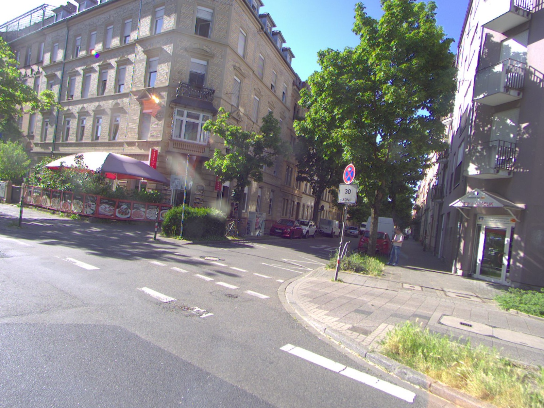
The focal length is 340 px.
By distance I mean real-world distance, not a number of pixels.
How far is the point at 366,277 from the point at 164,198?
15519 mm

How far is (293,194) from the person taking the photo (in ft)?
131

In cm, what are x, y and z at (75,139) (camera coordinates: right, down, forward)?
(-1670, -526, 2798)

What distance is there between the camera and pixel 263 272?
917cm

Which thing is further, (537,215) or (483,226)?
(483,226)

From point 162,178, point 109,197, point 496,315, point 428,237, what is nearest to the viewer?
point 496,315

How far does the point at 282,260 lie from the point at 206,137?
12.6 meters

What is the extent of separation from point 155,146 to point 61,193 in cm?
692

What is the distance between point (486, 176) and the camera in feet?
42.7

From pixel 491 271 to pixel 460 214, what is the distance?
3264 millimetres

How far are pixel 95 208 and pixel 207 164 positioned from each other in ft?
20.9

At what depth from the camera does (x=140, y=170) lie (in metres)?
19.7

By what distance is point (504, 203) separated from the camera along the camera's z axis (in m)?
12.0

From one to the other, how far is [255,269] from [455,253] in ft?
39.4

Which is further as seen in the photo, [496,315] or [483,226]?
[483,226]

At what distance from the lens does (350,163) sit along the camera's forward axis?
12491 mm

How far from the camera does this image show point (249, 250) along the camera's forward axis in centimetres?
1404

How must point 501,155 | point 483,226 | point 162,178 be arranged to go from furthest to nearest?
point 162,178, point 483,226, point 501,155

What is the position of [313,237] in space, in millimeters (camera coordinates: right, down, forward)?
(3817, 3070, 31525)

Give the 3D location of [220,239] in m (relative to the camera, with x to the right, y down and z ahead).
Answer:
(-2.47, 1.63, 15.71)

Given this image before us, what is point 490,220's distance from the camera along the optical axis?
44.1 feet

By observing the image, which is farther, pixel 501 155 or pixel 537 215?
pixel 501 155

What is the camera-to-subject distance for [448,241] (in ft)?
61.5
